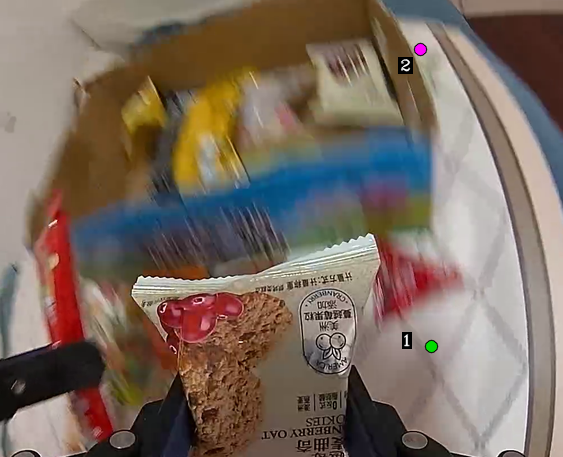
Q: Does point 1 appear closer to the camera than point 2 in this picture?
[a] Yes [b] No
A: [a]
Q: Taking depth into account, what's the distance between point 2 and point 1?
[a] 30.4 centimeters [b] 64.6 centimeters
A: [a]
